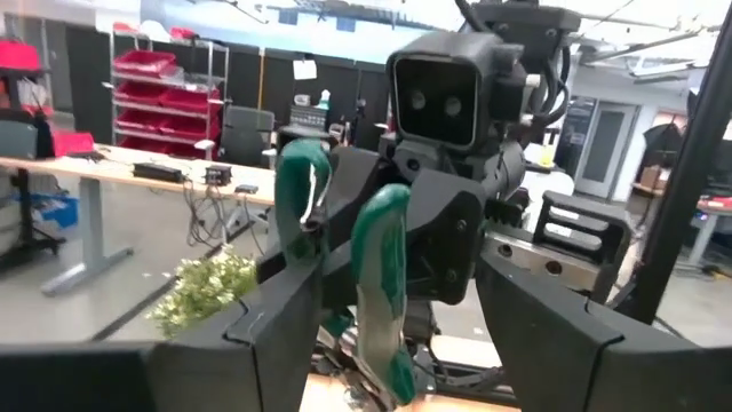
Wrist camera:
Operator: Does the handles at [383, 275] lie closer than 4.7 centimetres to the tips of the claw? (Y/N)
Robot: Y
